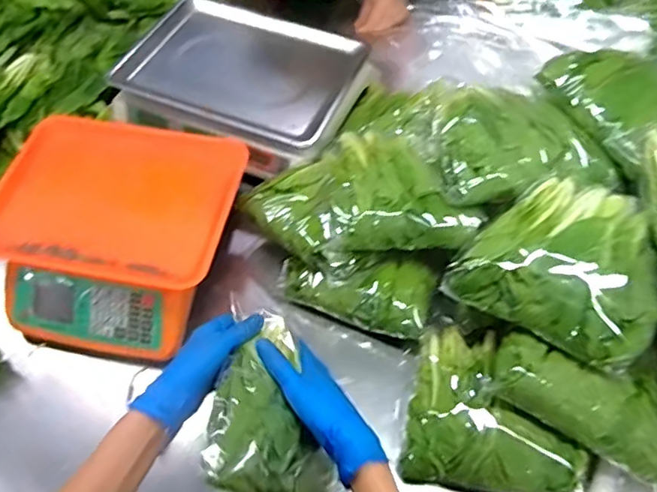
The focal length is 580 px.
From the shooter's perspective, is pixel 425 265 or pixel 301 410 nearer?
pixel 301 410

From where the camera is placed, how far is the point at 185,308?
708 millimetres

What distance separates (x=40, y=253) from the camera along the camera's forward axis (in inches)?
26.70

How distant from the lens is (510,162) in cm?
66.1

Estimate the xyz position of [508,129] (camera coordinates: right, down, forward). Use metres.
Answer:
(0.210, -0.136, 0.681)

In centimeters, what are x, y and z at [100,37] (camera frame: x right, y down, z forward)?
(-40.0, -36.5, 99.5)

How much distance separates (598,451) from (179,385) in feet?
1.389

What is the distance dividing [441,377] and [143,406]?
324mm

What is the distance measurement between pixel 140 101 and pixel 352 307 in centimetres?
46.6

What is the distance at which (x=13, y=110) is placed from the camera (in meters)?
0.827

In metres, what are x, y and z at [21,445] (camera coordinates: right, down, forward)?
(-0.363, 0.236, 0.667)

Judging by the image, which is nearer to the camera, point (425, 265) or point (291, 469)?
point (291, 469)

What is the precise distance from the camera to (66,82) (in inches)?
35.79

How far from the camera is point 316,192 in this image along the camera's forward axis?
751mm

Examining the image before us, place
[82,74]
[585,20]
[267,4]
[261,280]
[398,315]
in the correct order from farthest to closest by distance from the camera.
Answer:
1. [267,4]
2. [585,20]
3. [82,74]
4. [261,280]
5. [398,315]

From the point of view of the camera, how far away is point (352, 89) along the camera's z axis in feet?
2.920

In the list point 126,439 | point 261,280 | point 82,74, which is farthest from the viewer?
point 82,74

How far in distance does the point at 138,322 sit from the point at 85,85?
45.6cm

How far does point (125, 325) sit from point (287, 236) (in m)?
0.231

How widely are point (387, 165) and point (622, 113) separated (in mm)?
270

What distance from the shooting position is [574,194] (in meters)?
0.648

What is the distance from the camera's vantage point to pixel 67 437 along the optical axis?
0.681 metres

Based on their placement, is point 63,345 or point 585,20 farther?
point 585,20
